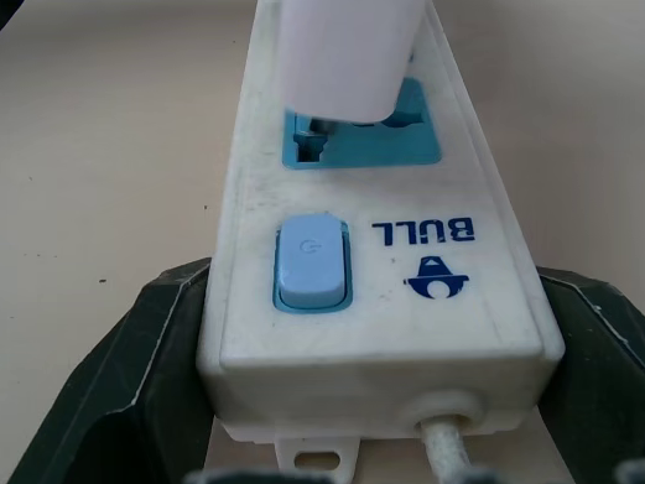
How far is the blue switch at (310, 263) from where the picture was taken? I'd say 7.8 centimetres.
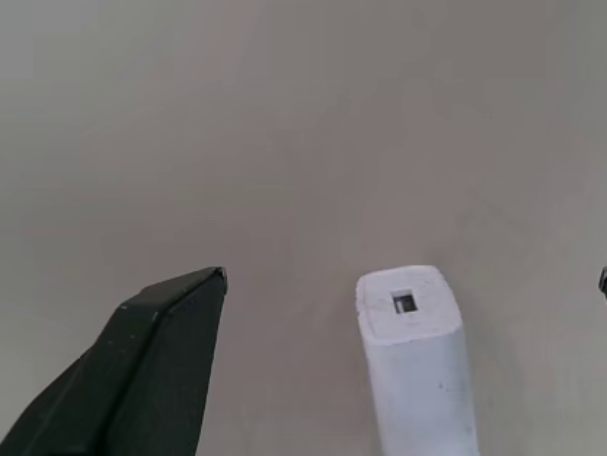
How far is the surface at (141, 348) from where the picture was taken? I'd say 7.0 centimetres.
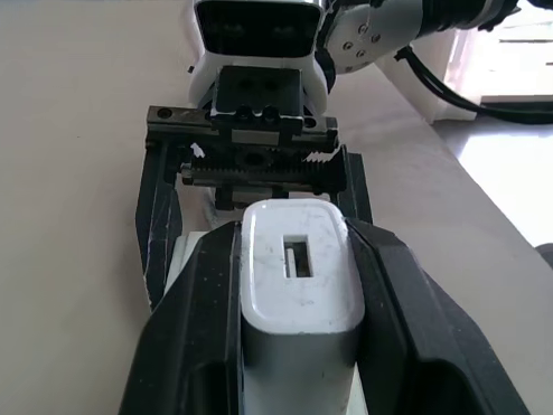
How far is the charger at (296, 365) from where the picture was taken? I'd say 7.7 centimetres.
